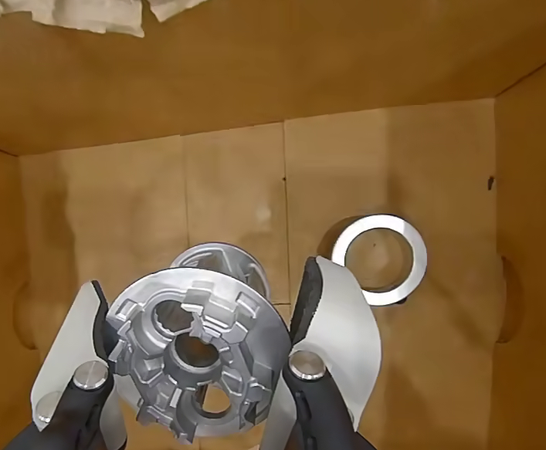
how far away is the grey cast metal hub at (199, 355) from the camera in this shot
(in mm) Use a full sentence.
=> The grey cast metal hub at (199, 355) appears at a camera distance of 108 millimetres.
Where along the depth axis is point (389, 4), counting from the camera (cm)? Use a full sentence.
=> The camera is separated from point (389, 4) by 12.5 centimetres.
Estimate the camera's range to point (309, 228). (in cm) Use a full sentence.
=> The distance between the lens and point (309, 228) is 22.9 centimetres.
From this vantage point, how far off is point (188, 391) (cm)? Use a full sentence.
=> Point (188, 391) is at a depth of 10.5 centimetres.
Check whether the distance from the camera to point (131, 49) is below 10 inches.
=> yep
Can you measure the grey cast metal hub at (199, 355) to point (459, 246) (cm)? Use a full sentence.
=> A straight line from the grey cast metal hub at (199, 355) to point (459, 246) would be 17.9 centimetres long.
